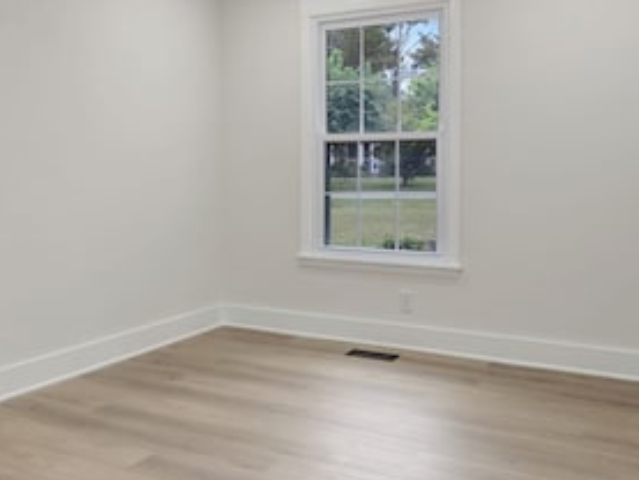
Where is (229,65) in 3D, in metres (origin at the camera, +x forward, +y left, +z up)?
(4.98, 0.69, 1.32)

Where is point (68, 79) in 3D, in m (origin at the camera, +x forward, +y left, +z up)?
(3.68, 1.44, 0.92)

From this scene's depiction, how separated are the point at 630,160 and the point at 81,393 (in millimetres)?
3244

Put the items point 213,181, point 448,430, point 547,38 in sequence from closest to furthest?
point 448,430 → point 547,38 → point 213,181

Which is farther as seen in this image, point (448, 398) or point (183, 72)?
point (183, 72)

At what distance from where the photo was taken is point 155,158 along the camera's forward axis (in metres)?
4.43

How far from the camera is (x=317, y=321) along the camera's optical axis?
15.9 feet

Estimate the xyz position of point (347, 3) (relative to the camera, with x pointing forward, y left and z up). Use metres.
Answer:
(4.50, -0.18, 1.61)

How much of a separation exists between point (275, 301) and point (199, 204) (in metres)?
0.90

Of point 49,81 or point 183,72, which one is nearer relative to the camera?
point 49,81

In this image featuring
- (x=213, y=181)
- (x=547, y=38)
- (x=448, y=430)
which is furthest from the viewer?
(x=213, y=181)

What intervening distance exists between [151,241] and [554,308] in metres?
2.52

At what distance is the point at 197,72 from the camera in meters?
4.76

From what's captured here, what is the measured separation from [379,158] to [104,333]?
6.99 feet

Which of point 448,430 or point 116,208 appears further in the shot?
point 116,208

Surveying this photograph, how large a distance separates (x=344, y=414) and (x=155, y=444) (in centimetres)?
91

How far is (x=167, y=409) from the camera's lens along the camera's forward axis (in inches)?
132

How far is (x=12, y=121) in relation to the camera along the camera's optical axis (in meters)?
3.36

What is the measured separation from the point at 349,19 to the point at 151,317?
7.96 feet

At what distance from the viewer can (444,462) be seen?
111 inches

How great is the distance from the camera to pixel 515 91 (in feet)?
13.6

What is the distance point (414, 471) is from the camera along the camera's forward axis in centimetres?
274

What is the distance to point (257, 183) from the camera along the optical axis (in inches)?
196
